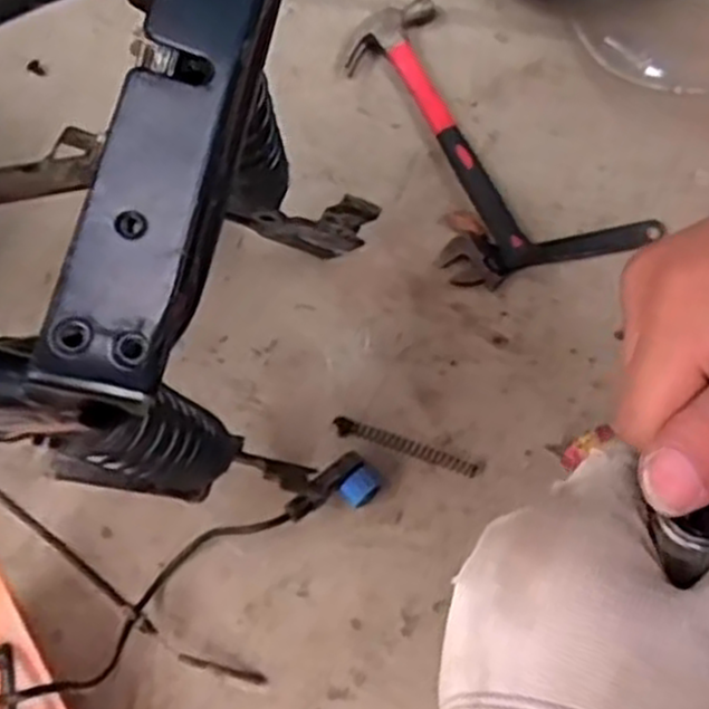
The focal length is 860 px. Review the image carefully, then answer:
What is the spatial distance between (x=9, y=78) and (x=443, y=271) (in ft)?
1.531

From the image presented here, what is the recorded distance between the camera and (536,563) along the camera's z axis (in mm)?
235

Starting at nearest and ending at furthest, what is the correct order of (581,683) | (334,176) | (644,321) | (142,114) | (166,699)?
(581,683)
(644,321)
(142,114)
(166,699)
(334,176)

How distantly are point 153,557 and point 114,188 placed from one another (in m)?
0.540

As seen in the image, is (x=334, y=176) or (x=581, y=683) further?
(x=334, y=176)

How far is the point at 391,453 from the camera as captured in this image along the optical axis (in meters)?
0.738

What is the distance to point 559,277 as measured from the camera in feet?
2.481

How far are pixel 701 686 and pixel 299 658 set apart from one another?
0.536 m

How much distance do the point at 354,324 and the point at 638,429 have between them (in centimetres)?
54.8

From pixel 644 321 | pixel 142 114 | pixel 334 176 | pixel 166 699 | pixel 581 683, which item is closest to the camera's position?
pixel 581 683

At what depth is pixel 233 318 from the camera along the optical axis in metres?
0.783

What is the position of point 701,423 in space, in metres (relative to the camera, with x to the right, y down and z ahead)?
(0.092, 0.018, 0.223)

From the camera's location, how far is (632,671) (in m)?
0.218

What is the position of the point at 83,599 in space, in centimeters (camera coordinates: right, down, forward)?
(-20.8, 18.7, 75.1)

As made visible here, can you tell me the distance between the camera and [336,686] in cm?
70.9

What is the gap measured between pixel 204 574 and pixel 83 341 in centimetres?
51.8

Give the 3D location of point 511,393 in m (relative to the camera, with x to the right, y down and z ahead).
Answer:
(0.135, 0.032, 0.735)

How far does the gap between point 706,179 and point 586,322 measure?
0.609 feet

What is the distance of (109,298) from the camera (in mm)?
257

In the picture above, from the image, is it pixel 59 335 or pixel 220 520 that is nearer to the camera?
pixel 59 335

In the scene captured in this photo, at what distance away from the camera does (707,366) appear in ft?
0.738

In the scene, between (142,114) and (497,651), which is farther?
(142,114)

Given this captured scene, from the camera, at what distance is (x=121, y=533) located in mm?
759
